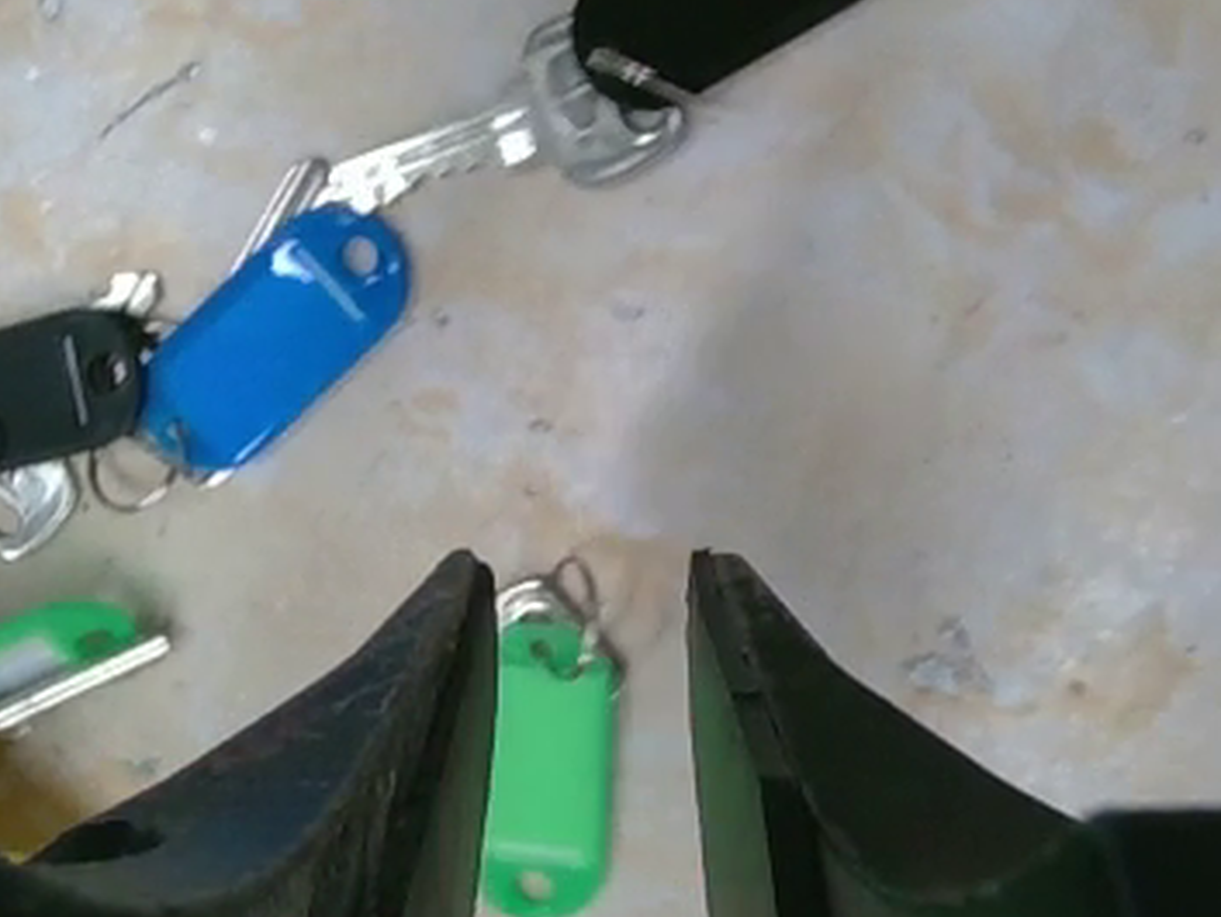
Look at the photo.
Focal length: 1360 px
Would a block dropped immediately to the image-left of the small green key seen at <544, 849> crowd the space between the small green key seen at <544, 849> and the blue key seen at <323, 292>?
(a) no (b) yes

b

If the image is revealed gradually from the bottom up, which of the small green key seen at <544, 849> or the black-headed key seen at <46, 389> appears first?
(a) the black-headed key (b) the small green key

b

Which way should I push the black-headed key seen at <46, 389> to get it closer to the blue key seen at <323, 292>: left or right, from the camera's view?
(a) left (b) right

b

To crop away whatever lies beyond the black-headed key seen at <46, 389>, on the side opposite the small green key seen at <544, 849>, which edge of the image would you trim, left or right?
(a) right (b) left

b

